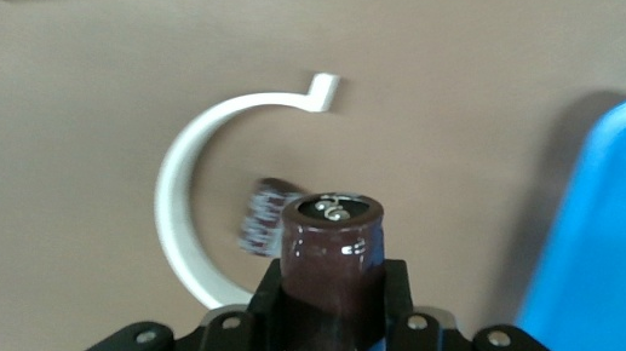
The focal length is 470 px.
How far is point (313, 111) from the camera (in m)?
0.319
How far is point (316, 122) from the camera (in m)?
0.322
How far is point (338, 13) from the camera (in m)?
0.311
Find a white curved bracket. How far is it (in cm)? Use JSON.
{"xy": [194, 268], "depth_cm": 32.8}
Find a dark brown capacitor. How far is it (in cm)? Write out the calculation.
Position in the image: (333, 234)
Opposite edges: (286, 302), (382, 301)
Size in the image = sqrt((382 - 286)**2 + (302 - 301)**2) = 96 px
Physical size ~ 2.8 cm
Distance from the camera = focal length * physical size / size in the image = 470 * 2.8 / 96 = 13.7 cm
